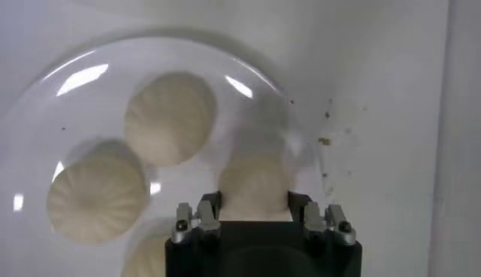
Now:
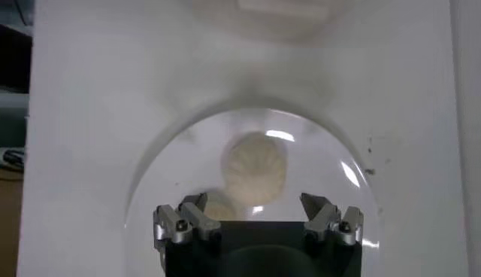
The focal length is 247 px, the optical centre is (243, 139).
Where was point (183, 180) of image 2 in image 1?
[77, 127]
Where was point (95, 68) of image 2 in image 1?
out of view
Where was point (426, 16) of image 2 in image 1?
out of view
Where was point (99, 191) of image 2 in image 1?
out of view
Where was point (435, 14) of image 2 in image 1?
out of view
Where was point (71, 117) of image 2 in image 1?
out of view
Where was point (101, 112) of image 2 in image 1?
out of view
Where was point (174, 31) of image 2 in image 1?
out of view
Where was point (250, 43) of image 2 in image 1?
out of view
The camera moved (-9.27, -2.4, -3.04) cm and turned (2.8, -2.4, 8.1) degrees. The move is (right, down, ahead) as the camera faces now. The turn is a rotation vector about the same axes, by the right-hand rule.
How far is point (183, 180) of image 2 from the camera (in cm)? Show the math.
Match in image 1: (77, 127)
Lens distortion: small
Without the rotation = (77, 127) rotated by (-2.8, 2.4, -8.1) degrees = (92, 161)
Shift in x = 92 - 183 = -91 px
Pixels from centre = 92 - 243 = -151 px
Depth = (focal length * move right - pixels from centre * move ahead) / shift = (247 * (-9.27) - (-151) * (-3.04)) / (-91) = (-2289.69 - 459.04) / (-91) = -2748.73 / (-91) = 30.2 cm
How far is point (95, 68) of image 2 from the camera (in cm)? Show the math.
Match in image 1: out of view, so can't triangulate
Depth ~ 29.9 cm
